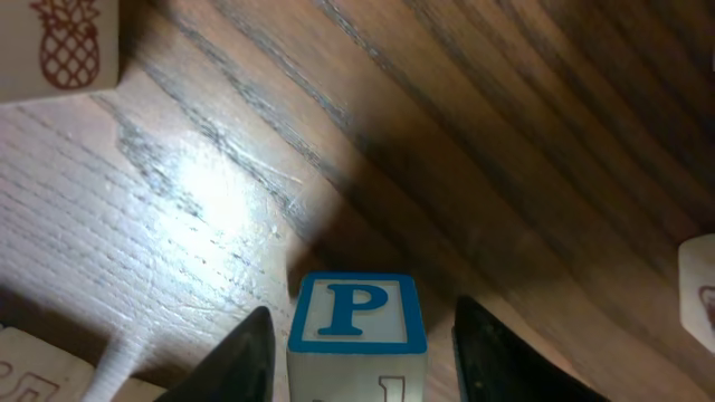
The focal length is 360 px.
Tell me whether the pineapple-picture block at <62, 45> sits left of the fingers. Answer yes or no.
yes

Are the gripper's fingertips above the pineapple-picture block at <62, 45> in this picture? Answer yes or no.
no

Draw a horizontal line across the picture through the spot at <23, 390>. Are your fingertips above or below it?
above

